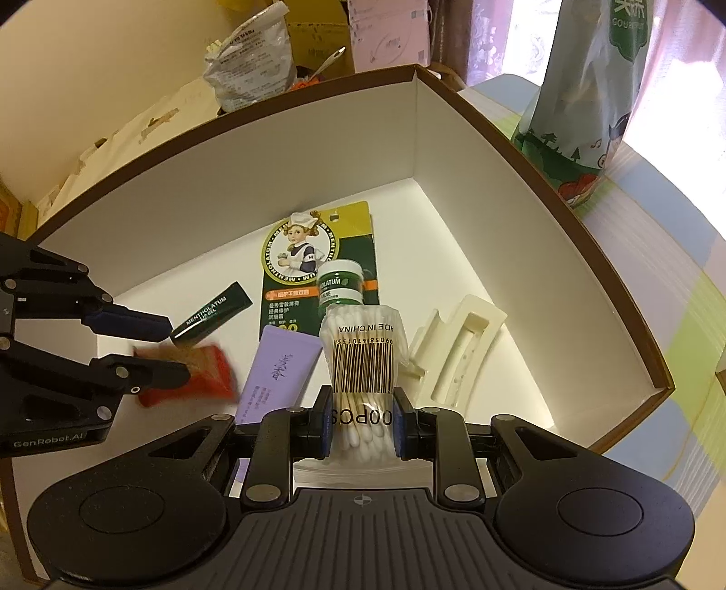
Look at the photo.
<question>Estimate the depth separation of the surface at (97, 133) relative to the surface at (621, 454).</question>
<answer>Around 76cm.</answer>
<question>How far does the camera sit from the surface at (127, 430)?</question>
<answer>Around 22cm.</answer>
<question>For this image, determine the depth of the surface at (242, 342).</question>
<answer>Around 24cm.</answer>
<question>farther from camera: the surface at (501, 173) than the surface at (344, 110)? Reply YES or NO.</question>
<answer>NO.</answer>
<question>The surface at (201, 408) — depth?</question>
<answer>Around 22cm.</answer>
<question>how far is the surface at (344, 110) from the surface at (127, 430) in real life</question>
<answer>Around 30cm.</answer>
